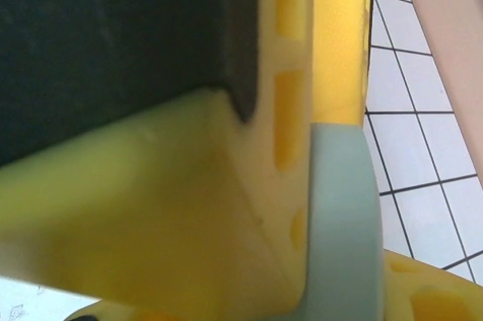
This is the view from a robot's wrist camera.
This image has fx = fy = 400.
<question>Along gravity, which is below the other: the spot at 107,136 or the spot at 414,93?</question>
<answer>the spot at 414,93</answer>
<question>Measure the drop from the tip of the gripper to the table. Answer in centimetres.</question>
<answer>22.4cm</answer>
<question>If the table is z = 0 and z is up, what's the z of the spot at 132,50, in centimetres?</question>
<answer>26.7cm</answer>
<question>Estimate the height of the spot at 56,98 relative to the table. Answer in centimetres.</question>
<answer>25.8cm</answer>
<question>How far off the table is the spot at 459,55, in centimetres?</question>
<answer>3.8cm</answer>
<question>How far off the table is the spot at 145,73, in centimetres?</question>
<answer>26.6cm</answer>
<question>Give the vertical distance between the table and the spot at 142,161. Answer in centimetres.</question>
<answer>26.1cm</answer>
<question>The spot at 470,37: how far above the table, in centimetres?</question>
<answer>6.2cm</answer>
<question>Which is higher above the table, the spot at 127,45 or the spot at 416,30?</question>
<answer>the spot at 127,45</answer>
